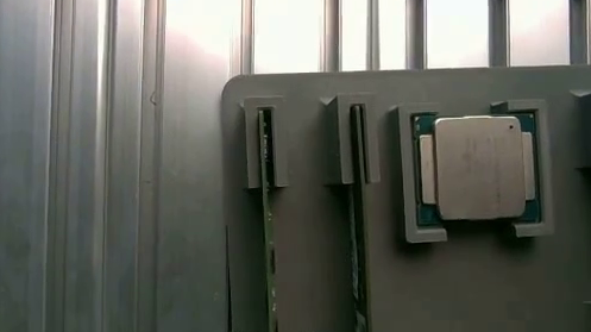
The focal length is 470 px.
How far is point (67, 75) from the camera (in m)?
0.211
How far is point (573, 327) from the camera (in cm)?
20.8
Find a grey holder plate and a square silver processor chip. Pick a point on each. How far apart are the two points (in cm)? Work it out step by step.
Grey holder plate: at (479, 309), depth ≈ 20.5 cm
Square silver processor chip: at (479, 149), depth ≈ 19.3 cm
Difference in the image plane ≈ 7.0 cm
Depth difference = 20.5 − 19.3 = 1.2 cm
Total distance = √(difference in the image plane² + depth difference²) = √(7.0² + 1.2²) = 7.1 cm
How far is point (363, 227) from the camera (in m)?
0.178
